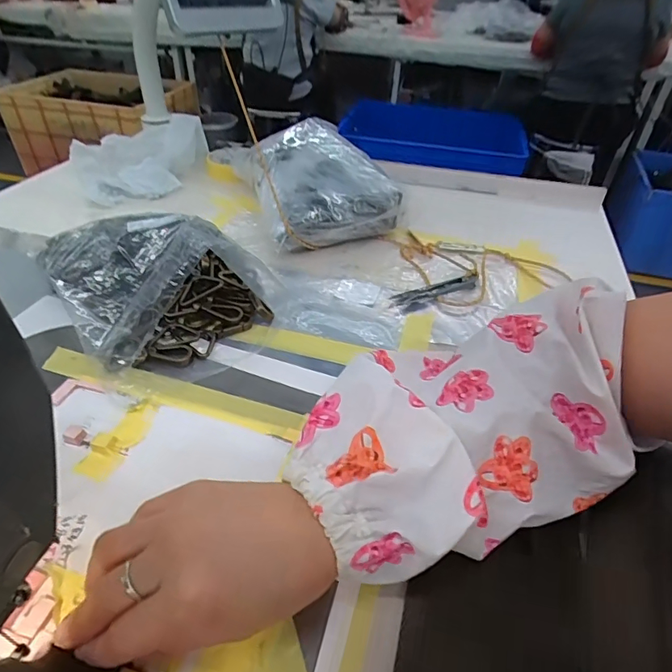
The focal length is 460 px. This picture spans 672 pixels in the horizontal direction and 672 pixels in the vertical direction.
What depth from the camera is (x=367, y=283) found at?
47.1 centimetres

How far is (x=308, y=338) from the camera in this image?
0.399 meters

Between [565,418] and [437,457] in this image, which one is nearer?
[437,457]

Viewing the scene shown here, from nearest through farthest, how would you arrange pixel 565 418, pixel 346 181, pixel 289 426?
pixel 565 418
pixel 289 426
pixel 346 181

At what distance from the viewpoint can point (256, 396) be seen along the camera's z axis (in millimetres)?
346

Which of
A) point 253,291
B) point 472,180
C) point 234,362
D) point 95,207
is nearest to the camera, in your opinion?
point 234,362

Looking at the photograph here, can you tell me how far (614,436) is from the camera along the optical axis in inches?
9.34

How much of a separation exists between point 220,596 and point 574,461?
0.185 metres

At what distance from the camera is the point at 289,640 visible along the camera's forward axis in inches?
8.75

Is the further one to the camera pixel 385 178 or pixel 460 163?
pixel 460 163

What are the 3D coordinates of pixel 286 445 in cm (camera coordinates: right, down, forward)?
(-3.4, 7.4, 31.4)

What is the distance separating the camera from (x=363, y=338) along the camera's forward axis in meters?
0.406

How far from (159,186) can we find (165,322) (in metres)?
0.331

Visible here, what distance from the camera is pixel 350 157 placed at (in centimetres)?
53.3

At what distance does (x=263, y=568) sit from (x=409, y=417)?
96mm

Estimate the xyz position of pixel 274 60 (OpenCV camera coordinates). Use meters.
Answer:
(-0.280, -1.251, 2.101)

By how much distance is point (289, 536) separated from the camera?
203 millimetres

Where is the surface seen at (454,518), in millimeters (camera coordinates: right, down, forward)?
(54, 83, 210)

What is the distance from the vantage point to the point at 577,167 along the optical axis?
2.197 m

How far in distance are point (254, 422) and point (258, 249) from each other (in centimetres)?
25.2

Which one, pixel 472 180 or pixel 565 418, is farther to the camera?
pixel 472 180

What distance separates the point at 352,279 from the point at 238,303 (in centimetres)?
12.4

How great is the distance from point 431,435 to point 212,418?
164 mm
